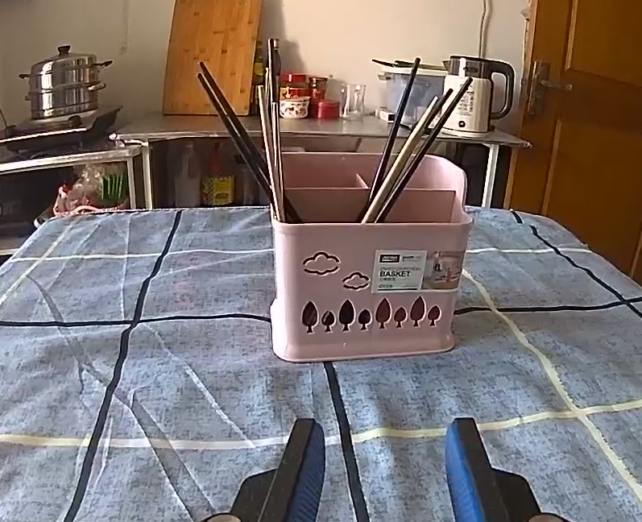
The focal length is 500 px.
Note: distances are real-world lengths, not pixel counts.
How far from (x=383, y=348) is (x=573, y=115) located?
1.437m

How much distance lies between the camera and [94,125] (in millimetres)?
1291

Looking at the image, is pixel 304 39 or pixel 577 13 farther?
pixel 304 39

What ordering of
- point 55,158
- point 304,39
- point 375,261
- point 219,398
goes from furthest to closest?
point 304,39
point 55,158
point 375,261
point 219,398

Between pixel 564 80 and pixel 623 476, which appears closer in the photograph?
pixel 623 476

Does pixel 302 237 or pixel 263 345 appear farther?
pixel 263 345

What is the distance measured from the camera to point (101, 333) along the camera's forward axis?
0.391 metres

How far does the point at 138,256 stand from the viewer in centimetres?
54.8

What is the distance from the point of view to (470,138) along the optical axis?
4.337ft

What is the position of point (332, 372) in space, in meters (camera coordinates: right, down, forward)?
(0.008, 0.081, 0.356)

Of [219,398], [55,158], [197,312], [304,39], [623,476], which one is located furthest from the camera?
[304,39]

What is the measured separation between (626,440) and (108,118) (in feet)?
5.228

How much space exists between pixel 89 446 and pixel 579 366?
0.365 metres

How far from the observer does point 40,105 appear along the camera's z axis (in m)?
1.298

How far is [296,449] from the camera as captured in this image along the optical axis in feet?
0.344

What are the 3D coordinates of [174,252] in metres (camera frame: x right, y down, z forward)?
(-0.171, -0.012, 0.558)

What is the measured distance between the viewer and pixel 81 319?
1.356 feet

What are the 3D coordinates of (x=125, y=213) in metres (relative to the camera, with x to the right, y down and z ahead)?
(-0.285, -0.071, 0.679)

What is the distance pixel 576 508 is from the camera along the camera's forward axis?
229 mm

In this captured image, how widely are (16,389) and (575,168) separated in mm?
1692

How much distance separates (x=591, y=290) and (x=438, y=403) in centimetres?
28.1

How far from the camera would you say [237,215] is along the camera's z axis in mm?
672

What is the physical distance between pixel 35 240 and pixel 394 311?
1.640 feet
